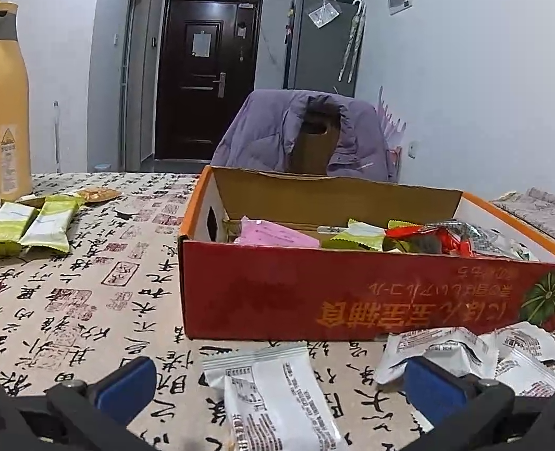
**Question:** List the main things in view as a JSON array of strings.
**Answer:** ["cardboard box", "wrapped packets", "jacket", "chair", "door", "tablecloth", "yellow bottle-like container", "gripper jaws"]

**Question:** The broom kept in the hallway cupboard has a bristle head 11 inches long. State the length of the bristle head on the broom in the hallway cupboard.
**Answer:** The broom's bristle head is 11 inches long.

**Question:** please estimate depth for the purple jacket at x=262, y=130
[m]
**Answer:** 1.23

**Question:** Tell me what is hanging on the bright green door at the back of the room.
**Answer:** The door at the back is dark brown, not bright green, and it has a pale sheet of paper on it.

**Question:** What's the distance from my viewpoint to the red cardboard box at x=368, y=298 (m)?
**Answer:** 0.25

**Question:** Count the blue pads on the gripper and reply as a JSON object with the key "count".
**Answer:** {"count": 2}

